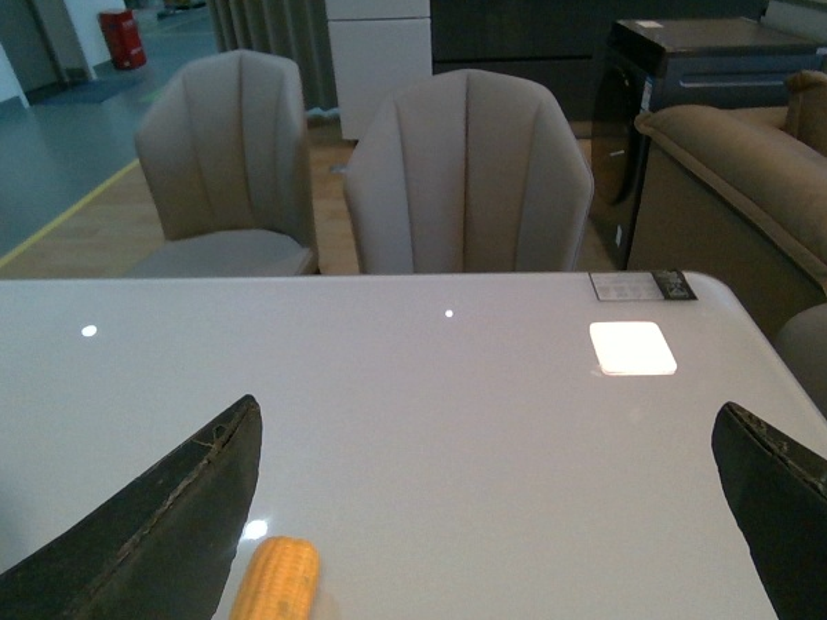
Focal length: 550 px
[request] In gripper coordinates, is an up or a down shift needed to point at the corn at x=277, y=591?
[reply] down
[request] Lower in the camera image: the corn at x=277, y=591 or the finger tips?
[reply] the corn at x=277, y=591
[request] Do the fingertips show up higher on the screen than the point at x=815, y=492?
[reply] yes
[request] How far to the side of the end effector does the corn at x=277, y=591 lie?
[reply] left by 12.1 cm
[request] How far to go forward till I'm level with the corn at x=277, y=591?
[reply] about 14.6 cm
